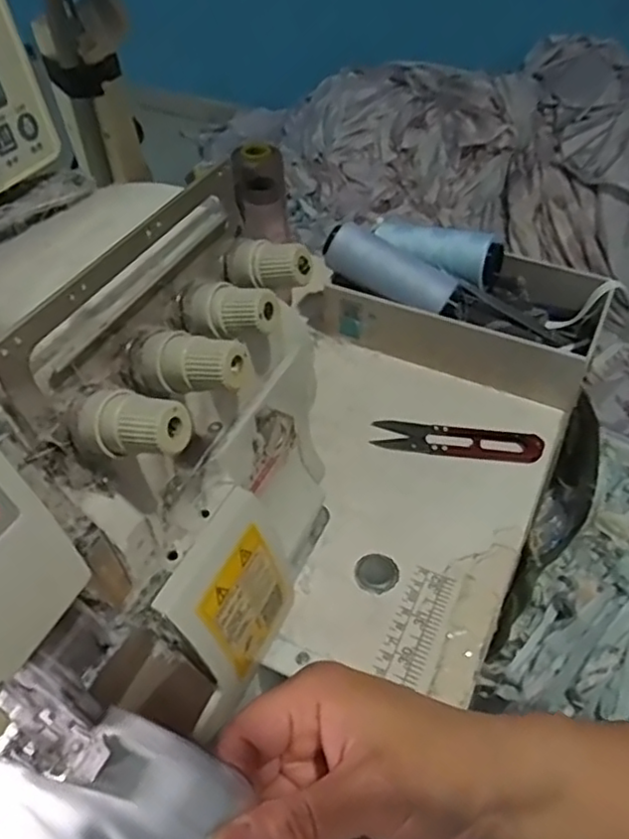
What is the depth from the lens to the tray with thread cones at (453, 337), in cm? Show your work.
Edges: (301, 298), (581, 386)
True size across the view ≈ 24.0 cm
Apparent size = √((581 - 301)² + (386 - 298)²) = 294 px
Focal length ≈ 660 px
Distance from the camera = focal length · true size / apparent size = 660 · 24.0 / 294 = 53.9 cm
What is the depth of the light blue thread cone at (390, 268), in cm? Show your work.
Edges: (326, 238), (447, 305)
True size across the view ≈ 10.5 cm
Apparent size = √((447 - 326)² + (305 - 238)²) = 138 px
Distance from the camera = focal length · true size / apparent size = 660 · 10.5 / 138 = 50.2 cm
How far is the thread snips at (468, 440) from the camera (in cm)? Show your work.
Edges: (373, 427), (545, 444)
True size across the view ≈ 12.4 cm
Apparent size = √((545 - 373)² + (444 - 427)²) = 173 px
Distance from the camera = focal length · true size / apparent size = 660 · 12.4 / 173 = 47.3 cm
